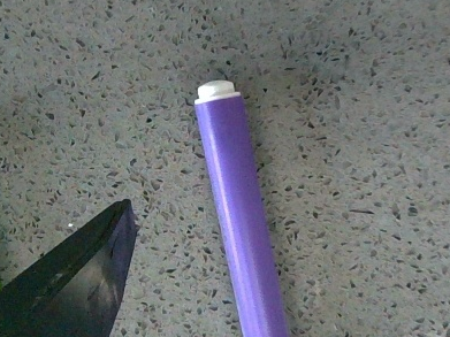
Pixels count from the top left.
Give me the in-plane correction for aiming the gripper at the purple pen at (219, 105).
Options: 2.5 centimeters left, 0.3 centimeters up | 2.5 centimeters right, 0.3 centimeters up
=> 2.5 centimeters left, 0.3 centimeters up
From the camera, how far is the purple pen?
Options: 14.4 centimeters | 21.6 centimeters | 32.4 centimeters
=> 14.4 centimeters
